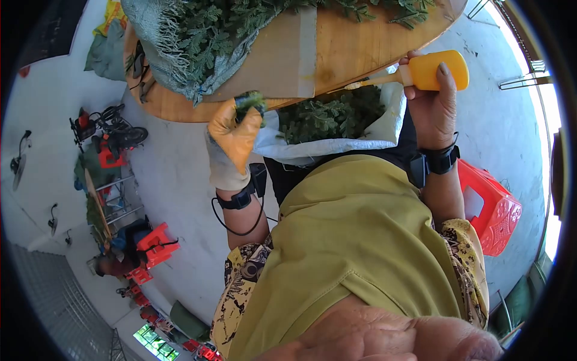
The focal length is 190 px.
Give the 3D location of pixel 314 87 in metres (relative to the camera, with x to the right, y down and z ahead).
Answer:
(0.051, -0.140, 0.272)

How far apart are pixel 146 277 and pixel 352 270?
19.127 ft

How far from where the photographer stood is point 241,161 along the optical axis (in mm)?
267

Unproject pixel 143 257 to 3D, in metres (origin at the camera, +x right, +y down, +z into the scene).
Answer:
(-1.844, 1.105, 1.756)

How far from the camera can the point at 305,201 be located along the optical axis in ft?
1.066

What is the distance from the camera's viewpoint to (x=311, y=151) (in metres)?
0.447

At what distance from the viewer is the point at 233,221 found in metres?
0.345

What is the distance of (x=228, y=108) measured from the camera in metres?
0.246

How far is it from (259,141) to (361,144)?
0.259m

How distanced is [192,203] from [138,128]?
1.238m

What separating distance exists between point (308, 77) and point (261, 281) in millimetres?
319

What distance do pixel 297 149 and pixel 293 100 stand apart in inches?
6.96

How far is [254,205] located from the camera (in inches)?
14.27

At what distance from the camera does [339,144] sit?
42.0 cm

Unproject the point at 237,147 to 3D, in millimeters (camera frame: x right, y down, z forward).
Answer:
(-63, -38, 255)

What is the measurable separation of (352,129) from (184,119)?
1.461ft

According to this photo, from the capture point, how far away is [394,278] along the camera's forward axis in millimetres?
153

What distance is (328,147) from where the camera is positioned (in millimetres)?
432
